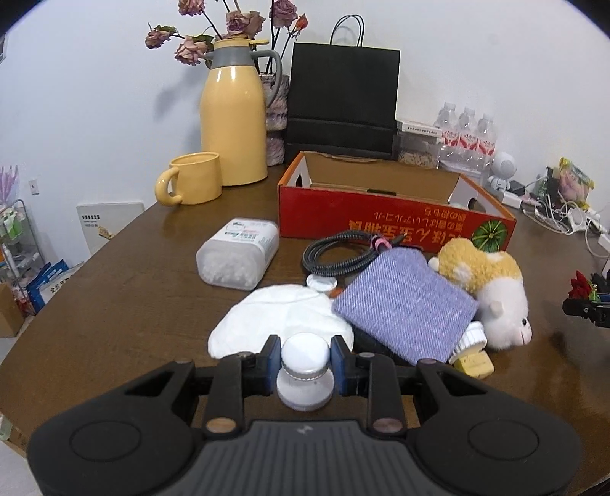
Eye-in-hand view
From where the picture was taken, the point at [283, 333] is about twenty-one centimetres away.
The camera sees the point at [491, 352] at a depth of twenty-one centimetres.
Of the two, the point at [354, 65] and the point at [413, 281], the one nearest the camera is the point at [413, 281].
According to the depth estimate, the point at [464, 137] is sixty centimetres from the camera.
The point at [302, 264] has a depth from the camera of thirty-two centimetres.
